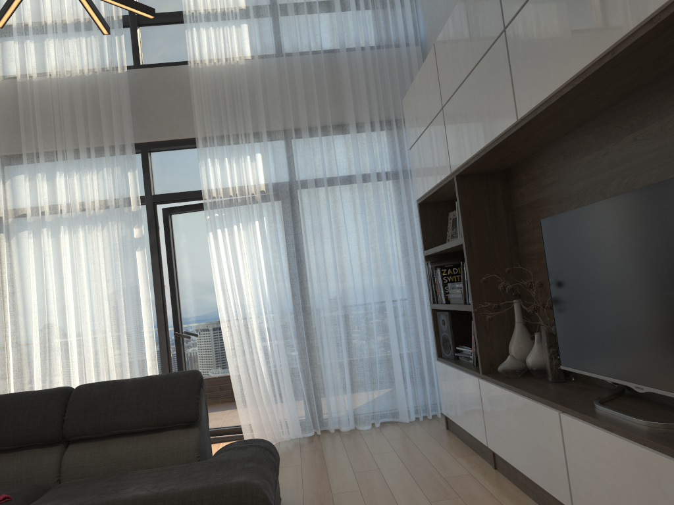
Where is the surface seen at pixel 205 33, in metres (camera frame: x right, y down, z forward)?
(-1.06, -1.75, 4.68)

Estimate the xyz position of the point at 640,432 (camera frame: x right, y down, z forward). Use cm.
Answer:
(96, 57, 184)

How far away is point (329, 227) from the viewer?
4651 millimetres

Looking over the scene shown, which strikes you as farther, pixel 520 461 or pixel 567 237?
pixel 520 461

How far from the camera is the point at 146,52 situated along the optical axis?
4.95 meters

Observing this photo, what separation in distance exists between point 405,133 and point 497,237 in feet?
5.93

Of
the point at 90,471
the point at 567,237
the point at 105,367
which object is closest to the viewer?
the point at 567,237

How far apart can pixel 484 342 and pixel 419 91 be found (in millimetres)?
1714

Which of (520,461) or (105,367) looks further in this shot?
(105,367)

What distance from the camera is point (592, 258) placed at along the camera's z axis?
231 cm

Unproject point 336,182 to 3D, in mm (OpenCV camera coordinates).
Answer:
(-8, -562, 4677)

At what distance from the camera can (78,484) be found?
8.09 feet

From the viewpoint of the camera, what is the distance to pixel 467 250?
11.0 feet

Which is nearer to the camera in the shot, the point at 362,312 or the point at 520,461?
the point at 520,461

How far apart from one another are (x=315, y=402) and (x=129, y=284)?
1713mm

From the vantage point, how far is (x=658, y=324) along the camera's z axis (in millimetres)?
1936

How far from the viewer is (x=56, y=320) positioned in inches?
173

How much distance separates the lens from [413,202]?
15.5 ft

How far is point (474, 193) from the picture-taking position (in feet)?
11.1

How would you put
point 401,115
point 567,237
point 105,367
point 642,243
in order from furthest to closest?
point 401,115 → point 105,367 → point 567,237 → point 642,243

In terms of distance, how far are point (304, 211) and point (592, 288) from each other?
2767 mm

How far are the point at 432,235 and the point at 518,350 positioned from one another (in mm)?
1388

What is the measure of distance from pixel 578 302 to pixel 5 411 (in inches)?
107
